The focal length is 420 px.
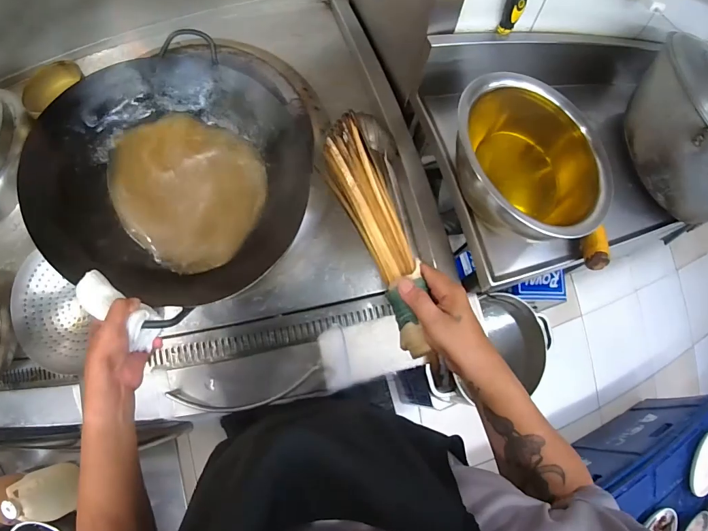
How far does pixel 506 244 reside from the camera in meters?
0.708

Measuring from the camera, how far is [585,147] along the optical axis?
629 mm

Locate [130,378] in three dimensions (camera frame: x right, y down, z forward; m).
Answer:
(-0.237, 0.128, 0.402)

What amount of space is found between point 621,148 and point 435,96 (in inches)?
20.05

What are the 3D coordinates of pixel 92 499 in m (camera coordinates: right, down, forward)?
(-0.249, 0.249, 0.321)

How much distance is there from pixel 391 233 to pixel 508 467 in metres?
0.289

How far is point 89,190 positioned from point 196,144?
201mm

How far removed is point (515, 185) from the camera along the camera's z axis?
0.692 metres

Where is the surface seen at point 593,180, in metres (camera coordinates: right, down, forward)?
(0.428, -0.136, 0.637)

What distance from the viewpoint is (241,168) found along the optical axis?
65.8 cm

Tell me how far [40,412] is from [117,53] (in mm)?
880

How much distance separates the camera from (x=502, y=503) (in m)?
0.262

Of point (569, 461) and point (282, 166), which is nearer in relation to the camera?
point (569, 461)

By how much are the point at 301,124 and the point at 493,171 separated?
0.330m

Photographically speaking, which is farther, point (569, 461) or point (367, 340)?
point (367, 340)

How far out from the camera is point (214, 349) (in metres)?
0.734

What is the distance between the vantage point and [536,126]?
2.059ft

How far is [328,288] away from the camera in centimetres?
79.0

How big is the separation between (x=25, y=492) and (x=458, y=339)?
63.4 cm

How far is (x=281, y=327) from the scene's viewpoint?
76.8cm
